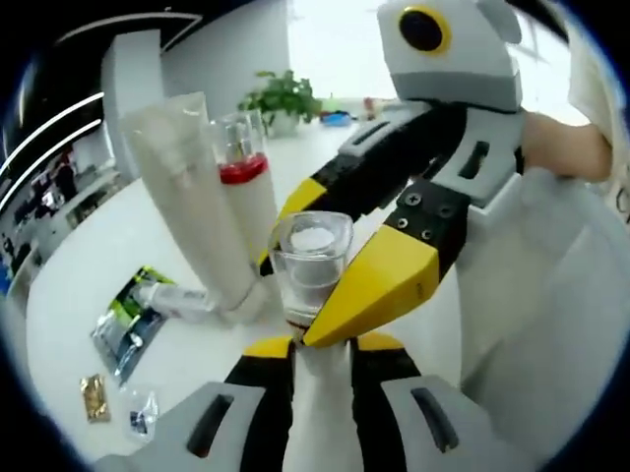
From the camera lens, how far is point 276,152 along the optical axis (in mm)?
648

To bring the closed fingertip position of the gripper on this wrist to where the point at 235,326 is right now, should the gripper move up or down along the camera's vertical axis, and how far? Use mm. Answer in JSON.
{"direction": "down", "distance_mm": 36}

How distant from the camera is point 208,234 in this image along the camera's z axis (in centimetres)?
11.8

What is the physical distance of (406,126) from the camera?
3.59 inches

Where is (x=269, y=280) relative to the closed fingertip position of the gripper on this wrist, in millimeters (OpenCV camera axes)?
(-52, -2, 92)

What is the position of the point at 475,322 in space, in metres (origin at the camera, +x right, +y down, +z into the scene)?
(0.155, 0.086, 0.152)

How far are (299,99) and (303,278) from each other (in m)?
0.925

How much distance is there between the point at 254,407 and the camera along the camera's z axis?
0.046 meters

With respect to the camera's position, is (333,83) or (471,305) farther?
(333,83)

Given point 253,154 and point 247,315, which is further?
point 247,315

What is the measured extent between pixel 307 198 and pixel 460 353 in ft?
0.595

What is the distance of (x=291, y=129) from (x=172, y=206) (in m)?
0.932

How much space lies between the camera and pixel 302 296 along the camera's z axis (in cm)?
7.6

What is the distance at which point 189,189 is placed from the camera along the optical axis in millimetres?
100

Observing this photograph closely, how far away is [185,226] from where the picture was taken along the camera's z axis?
0.102 m

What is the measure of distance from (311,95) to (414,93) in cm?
89.6

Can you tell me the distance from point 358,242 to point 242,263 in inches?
6.09

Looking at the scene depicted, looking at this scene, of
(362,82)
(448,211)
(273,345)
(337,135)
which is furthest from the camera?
(362,82)

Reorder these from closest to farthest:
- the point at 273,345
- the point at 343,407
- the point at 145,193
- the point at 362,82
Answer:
the point at 273,345
the point at 343,407
the point at 145,193
the point at 362,82

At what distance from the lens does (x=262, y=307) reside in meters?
0.190

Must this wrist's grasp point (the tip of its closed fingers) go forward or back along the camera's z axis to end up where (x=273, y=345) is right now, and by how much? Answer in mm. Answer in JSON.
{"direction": "back", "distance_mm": 35}

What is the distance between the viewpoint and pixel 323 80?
6.039ft

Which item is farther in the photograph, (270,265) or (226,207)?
(226,207)

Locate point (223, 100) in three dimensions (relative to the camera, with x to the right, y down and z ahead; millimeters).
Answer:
(-1305, -1834, 2194)

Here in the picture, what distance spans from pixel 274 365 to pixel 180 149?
0.117m

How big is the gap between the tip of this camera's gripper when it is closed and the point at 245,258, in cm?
7.3

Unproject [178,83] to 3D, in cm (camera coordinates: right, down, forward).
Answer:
(-222.8, -240.7, 204.8)
